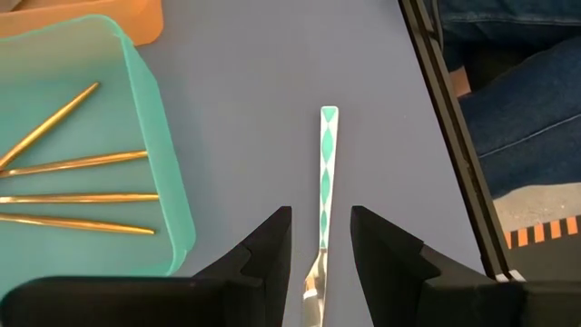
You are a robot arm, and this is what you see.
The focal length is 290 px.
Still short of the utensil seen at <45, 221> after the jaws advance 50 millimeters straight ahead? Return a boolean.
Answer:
True
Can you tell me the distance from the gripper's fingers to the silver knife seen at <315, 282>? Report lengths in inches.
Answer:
Approx. 5.7 inches
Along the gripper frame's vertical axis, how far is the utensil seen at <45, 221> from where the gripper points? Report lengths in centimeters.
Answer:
6.5 centimeters down
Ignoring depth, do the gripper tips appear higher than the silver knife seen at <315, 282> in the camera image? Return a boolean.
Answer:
True
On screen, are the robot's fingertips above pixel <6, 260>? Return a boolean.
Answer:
True
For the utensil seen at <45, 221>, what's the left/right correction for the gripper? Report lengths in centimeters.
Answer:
20.8 centimeters left
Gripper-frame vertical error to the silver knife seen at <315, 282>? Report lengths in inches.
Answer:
4.4 inches down
